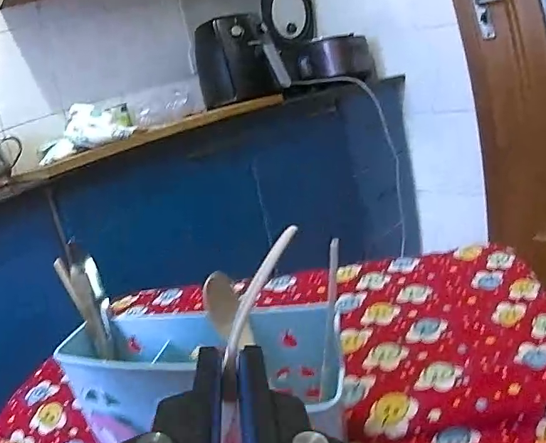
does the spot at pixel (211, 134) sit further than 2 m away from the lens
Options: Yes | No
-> No
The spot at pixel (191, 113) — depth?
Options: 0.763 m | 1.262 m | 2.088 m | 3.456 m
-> 1.262 m
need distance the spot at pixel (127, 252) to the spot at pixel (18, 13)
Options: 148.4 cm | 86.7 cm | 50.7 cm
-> 86.7 cm
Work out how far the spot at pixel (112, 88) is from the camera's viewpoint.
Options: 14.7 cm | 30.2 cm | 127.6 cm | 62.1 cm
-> 127.6 cm
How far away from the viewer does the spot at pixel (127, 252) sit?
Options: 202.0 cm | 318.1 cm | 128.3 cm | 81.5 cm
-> 81.5 cm
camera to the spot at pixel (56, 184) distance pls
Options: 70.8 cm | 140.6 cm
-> 70.8 cm
